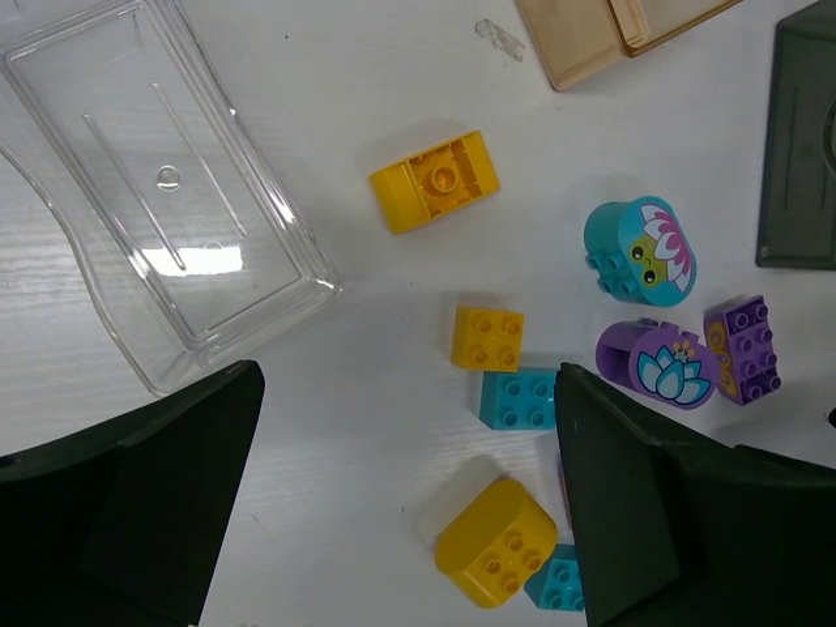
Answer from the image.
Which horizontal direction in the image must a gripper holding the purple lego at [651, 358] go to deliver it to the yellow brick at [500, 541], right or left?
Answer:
left
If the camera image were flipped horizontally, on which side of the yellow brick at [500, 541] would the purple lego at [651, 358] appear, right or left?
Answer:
left
